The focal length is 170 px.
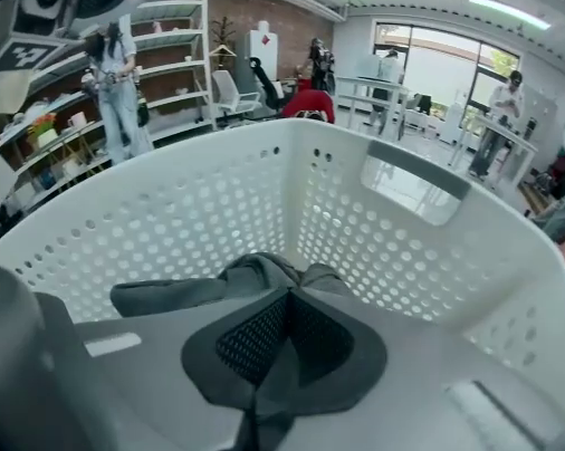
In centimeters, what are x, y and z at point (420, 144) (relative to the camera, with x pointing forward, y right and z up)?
(211.0, 233.0, 132.1)

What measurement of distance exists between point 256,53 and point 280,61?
1.234 meters

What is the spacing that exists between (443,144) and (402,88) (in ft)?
7.889

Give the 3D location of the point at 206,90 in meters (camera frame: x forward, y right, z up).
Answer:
(2.089, -1.276, 2.108)

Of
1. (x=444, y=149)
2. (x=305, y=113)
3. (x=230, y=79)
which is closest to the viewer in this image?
(x=305, y=113)

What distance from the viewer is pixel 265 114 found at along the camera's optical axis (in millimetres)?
2689

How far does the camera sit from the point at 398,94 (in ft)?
3.618

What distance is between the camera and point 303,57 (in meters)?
2.823

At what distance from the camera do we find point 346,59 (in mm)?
2898

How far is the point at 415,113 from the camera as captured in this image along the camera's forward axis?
2520 mm

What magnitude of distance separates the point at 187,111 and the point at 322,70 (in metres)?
2.480

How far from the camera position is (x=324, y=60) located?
2.117 metres

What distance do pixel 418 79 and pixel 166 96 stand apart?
5.232 meters

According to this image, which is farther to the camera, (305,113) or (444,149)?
(444,149)

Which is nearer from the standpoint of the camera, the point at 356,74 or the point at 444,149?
the point at 356,74

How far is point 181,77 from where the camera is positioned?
181.8 cm

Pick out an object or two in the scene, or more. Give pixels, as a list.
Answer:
- basket wall (385, 238)
- garment (195, 291)

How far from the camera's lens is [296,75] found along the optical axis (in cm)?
301.3
